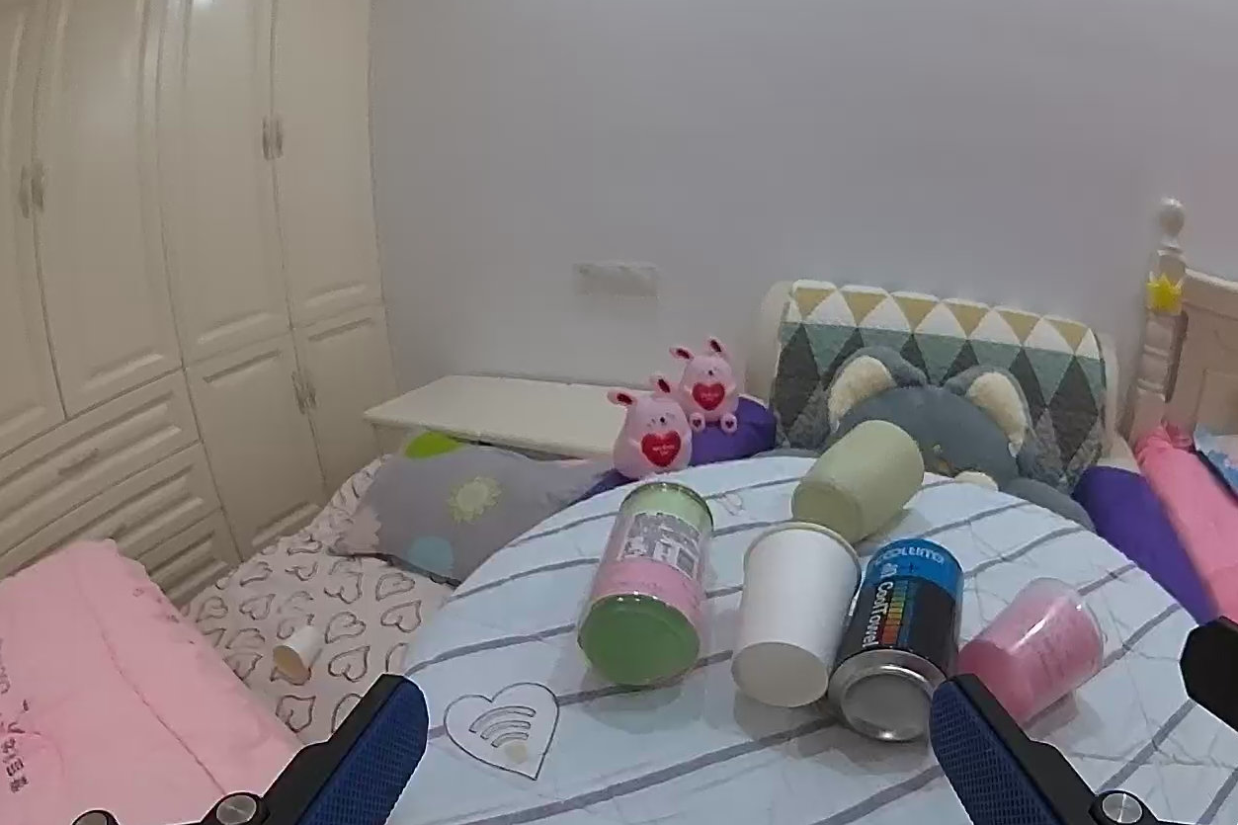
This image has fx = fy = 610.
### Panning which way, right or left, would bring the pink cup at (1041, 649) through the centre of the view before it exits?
right

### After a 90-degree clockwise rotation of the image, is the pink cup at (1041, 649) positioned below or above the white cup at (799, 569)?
below

